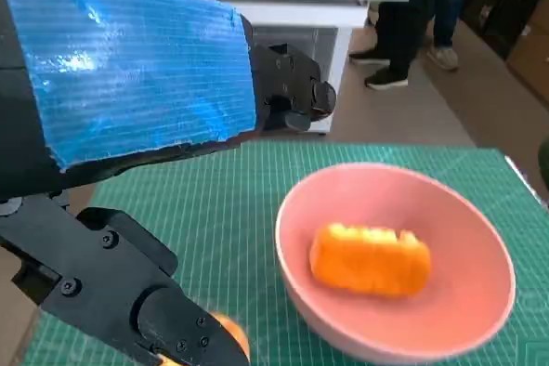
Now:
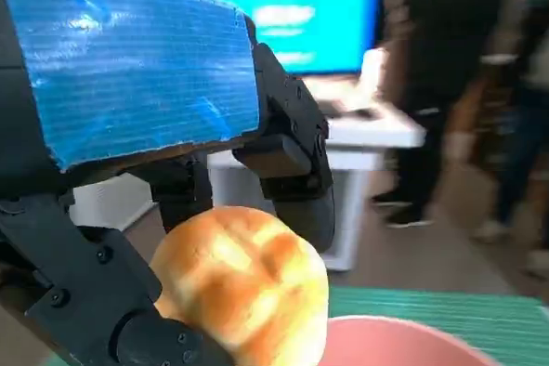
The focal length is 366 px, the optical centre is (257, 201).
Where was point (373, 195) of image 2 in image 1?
[355, 52]
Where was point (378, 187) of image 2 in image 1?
[360, 43]
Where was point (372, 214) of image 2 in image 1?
[353, 71]
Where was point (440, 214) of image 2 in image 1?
[420, 71]
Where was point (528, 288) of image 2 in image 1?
[490, 143]
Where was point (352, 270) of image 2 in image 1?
[331, 130]
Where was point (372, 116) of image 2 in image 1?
out of view
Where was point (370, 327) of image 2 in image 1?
[362, 173]
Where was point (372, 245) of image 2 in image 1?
[351, 105]
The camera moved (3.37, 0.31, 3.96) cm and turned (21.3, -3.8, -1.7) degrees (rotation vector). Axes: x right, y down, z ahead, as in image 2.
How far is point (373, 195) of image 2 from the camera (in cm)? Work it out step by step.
In image 1: (355, 52)
Lens distortion: small
Without the rotation = (355, 52) rotated by (-21.3, 3.8, 1.7) degrees = (376, 197)
Parallax in x = 376 − 373 = 3 px, too small to triangulate
Estimated depth ≈ 236.1 cm
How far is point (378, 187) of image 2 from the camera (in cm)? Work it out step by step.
In image 1: (360, 43)
Lens distortion: small
Without the rotation = (360, 43) rotated by (-21.3, 3.8, 1.7) degrees = (380, 190)
Parallax in y = 190 − 187 = 3 px, too small to triangulate
Estimated depth ≈ 249.2 cm
